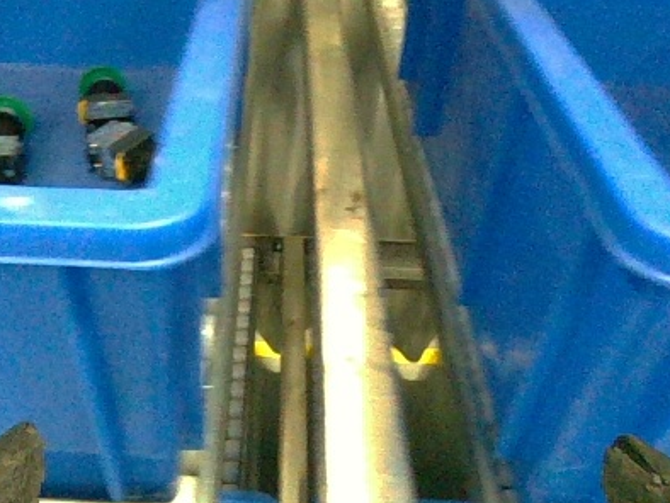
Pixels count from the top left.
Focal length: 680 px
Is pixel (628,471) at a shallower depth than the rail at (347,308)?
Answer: Yes
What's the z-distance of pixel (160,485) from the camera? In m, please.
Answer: 0.269 m
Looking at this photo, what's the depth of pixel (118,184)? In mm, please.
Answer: 468 mm
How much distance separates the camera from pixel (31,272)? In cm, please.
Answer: 18.6 cm
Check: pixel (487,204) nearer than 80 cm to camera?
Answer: Yes
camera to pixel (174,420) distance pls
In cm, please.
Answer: 24.7 cm
